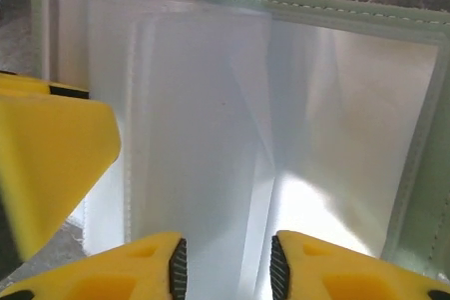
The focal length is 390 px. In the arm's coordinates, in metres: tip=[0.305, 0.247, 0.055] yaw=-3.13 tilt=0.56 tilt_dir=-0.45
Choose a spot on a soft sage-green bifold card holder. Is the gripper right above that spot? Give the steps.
Soft sage-green bifold card holder: at (324, 118)
Spot straight below the gripper: (286, 189)
Offset right in the picture ≈ 0.010 m
Offset up in the picture ≈ 0.025 m
Picture right, in the arm's axes = (cos(yaw), sin(yaw)) = (cos(-3.13), sin(-3.13)) = (-1.000, -0.012)
Picture up, in the arm's axes = (-sin(yaw), cos(yaw)) = (0.012, -1.000)
Move = offset right × picture right + offset up × picture up = 0.010 × (-1.000, -0.012) + 0.025 × (0.012, -1.000) = (-0.010, -0.025) m
Target = tip + move = (0.305, 0.247) + (-0.010, -0.025) = (0.295, 0.222) m
Length of the move = √((-0.010)² + (-0.025)²) = 0.027 m
Lined up (within 0.02 m)? 0.027 ≥ 0.02, so no
